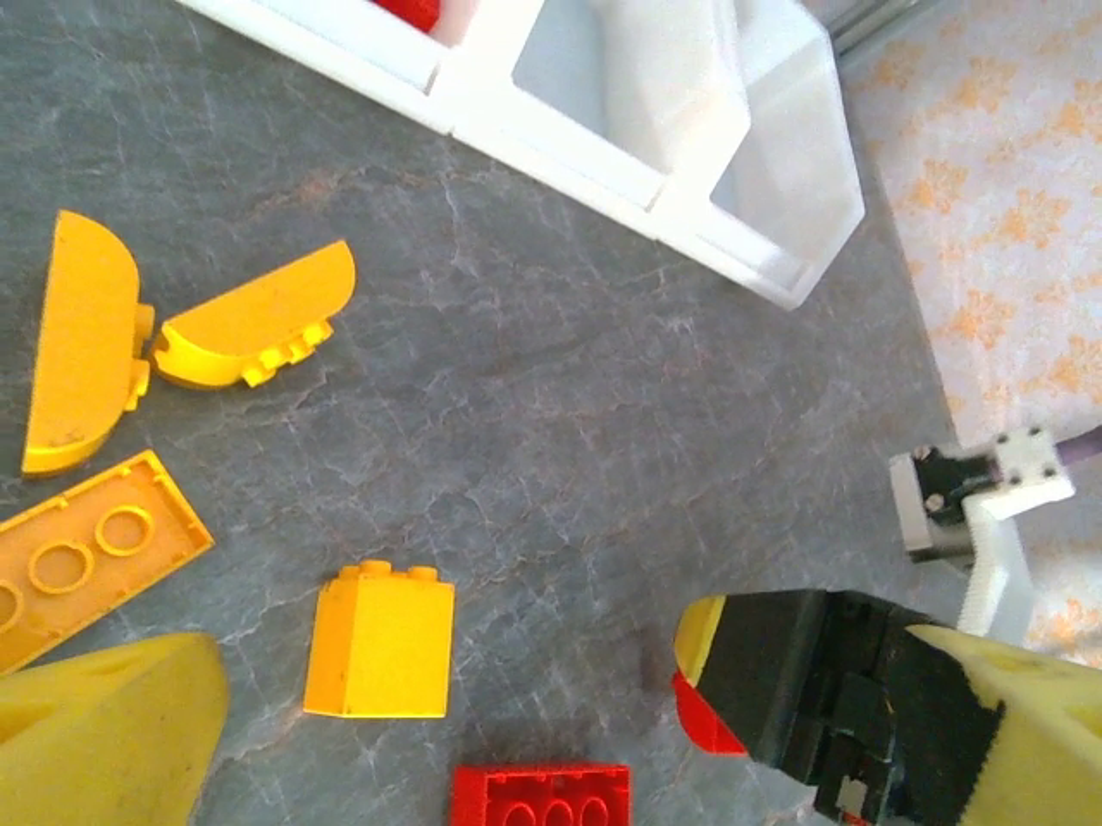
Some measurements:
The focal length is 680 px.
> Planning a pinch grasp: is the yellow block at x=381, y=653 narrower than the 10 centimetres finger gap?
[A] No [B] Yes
[B]
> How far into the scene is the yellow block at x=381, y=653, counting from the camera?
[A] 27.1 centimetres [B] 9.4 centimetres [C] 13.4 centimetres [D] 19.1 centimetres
[D]
